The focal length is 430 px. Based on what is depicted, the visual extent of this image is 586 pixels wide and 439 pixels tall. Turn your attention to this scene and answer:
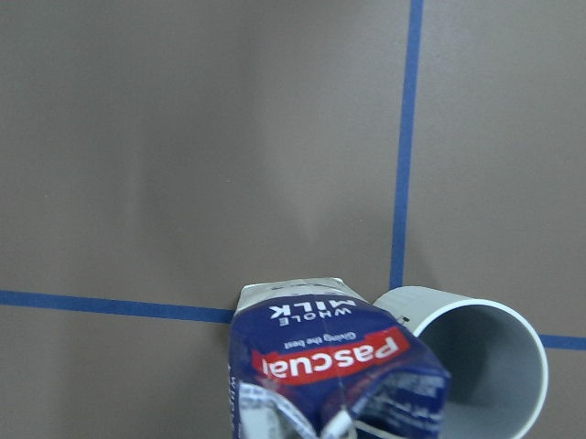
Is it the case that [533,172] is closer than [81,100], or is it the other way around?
[81,100]

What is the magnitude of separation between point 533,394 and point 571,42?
0.262 meters

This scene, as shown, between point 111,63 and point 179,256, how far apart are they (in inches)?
5.65

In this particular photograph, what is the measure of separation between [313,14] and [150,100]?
13.2 centimetres

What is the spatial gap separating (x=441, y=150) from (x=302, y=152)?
0.337 ft

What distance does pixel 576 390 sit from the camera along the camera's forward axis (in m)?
0.317

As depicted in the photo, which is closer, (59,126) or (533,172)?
(59,126)

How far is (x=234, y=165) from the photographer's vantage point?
0.991 ft

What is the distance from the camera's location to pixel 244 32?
0.304 meters

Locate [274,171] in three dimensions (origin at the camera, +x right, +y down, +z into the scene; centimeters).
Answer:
(-1.4, -3.6, 30.4)

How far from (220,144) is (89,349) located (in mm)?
168

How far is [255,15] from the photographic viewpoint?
12.01 inches

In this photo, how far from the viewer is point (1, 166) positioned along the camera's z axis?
0.291 metres

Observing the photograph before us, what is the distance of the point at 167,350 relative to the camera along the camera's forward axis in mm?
296

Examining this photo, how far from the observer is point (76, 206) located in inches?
11.57

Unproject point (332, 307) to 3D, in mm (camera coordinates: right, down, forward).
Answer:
(17, 37, 185)

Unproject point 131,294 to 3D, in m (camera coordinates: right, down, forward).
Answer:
(-0.112, 0.051, 0.295)

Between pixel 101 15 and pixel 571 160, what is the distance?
36.0 centimetres

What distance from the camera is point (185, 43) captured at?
0.301 metres

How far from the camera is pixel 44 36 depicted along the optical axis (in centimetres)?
29.5

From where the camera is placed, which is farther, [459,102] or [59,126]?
[459,102]
